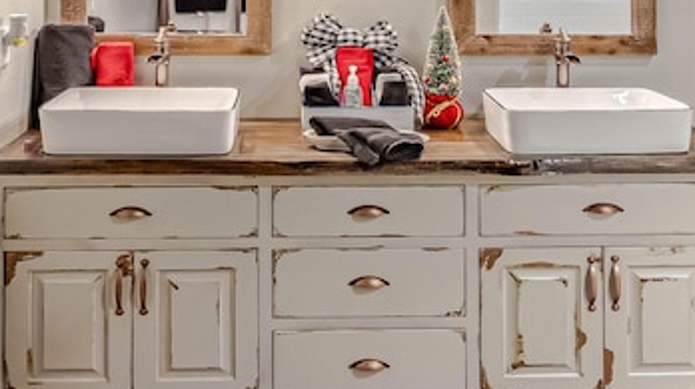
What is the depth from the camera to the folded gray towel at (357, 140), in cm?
274.6
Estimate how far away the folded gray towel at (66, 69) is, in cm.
318.2
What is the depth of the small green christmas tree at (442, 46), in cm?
323.4
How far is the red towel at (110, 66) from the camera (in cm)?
327.1
